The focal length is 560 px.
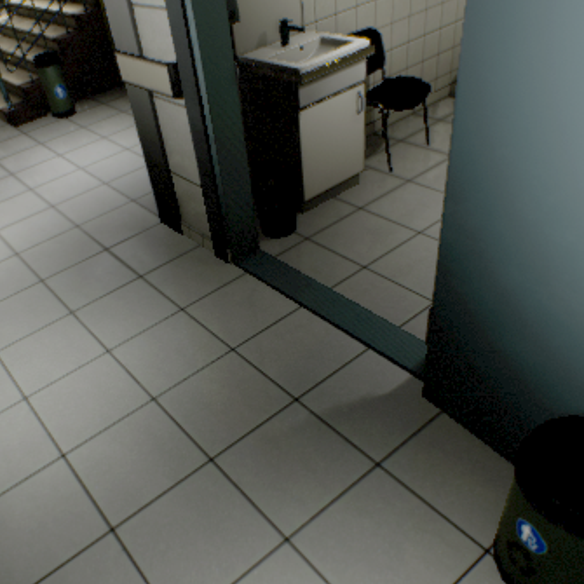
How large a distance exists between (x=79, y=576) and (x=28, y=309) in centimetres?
191

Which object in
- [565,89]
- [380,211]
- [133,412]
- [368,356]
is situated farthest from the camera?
[380,211]

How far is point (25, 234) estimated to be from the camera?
416 cm

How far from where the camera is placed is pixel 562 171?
1602mm

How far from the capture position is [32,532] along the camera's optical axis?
83.8 inches

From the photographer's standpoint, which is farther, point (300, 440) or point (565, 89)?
point (300, 440)

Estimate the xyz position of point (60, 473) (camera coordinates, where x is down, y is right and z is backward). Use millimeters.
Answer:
(821, -1051, -2358)

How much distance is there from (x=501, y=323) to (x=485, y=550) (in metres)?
0.81

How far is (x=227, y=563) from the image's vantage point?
6.55 ft

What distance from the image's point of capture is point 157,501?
2.22 metres

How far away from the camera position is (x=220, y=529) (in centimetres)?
211

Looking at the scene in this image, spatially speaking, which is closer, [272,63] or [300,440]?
[300,440]

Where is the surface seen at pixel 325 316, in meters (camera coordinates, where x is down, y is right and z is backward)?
(0.14, 0.16, -3.06)

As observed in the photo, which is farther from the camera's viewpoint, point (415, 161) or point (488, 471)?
point (415, 161)

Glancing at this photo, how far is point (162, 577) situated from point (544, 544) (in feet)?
4.21

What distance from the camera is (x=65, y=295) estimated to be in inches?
136

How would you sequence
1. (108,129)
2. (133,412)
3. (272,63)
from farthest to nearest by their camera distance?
1. (108,129)
2. (272,63)
3. (133,412)

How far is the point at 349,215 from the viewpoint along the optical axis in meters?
3.95

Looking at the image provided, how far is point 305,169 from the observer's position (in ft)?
12.5

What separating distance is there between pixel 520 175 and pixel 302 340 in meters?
1.51

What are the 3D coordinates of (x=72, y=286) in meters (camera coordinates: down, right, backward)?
(-0.03, -1.46, -3.54)

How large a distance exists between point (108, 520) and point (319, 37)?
3253mm

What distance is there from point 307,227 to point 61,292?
1693 millimetres
